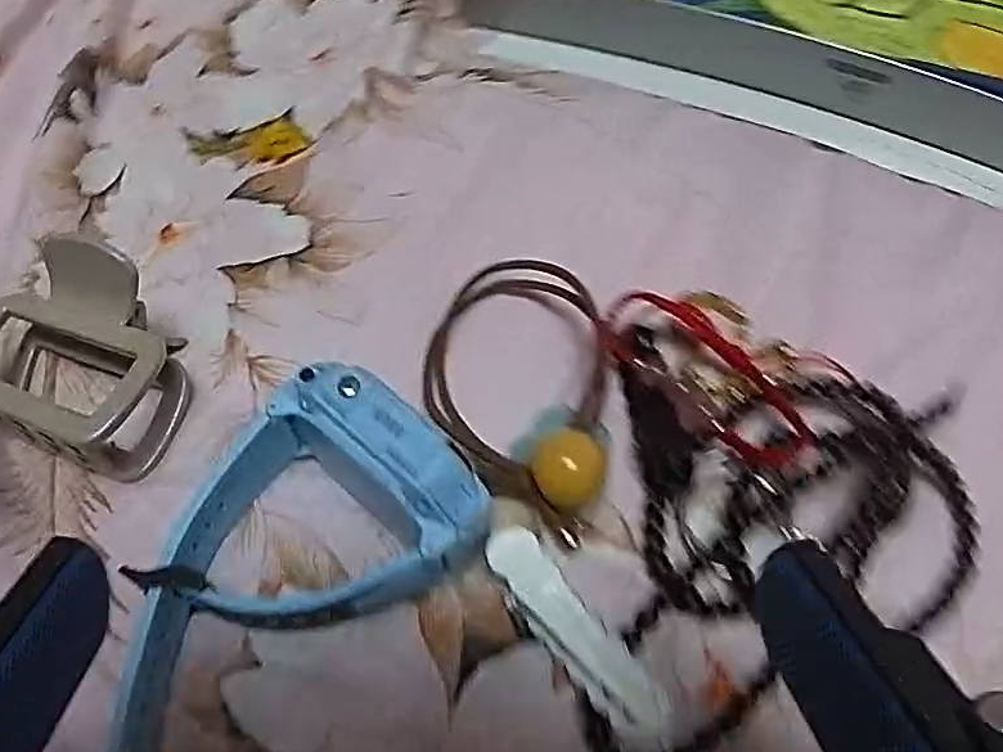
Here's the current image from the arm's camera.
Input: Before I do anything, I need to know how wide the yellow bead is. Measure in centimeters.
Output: 1.8 cm.
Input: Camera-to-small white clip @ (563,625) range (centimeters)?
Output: 16.3 cm.
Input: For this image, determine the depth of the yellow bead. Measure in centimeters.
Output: 18.0 cm.
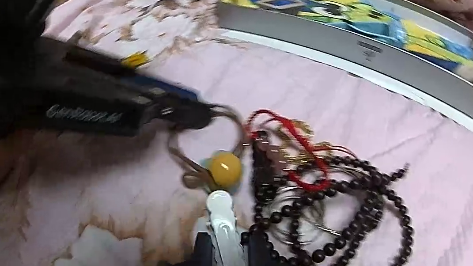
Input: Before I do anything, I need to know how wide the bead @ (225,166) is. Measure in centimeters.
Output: 1.6 cm.
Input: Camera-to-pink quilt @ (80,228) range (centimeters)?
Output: 12.7 cm.
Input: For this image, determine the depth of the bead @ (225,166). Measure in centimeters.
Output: 13.5 cm.
